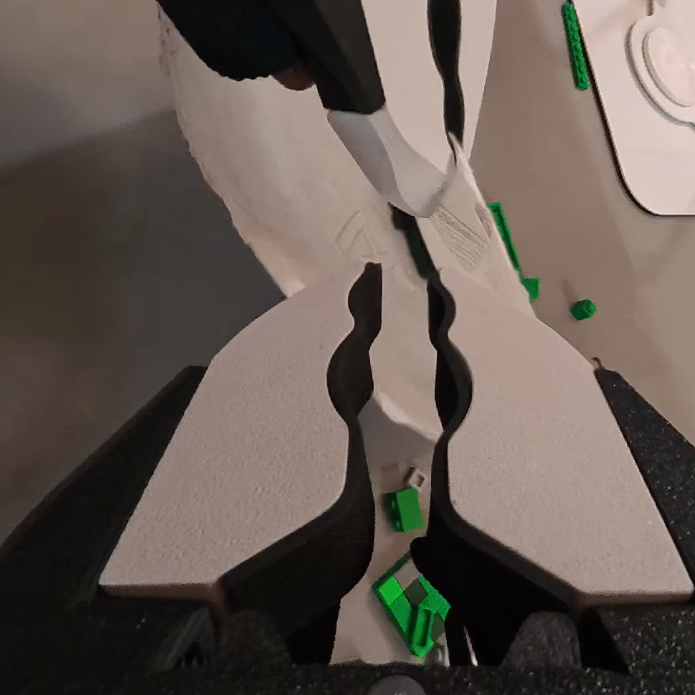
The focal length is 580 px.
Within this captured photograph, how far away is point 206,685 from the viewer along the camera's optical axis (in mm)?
54

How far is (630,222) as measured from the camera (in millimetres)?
350

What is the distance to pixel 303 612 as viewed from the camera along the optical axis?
2.92 inches

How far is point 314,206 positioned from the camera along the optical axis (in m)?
0.15

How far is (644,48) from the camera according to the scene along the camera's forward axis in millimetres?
380

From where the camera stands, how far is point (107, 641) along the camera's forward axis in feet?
0.20

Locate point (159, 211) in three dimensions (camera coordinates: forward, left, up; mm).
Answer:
(230, 70, 54)

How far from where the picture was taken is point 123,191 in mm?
226

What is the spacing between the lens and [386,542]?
0.24 m

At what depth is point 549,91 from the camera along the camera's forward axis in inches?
13.47
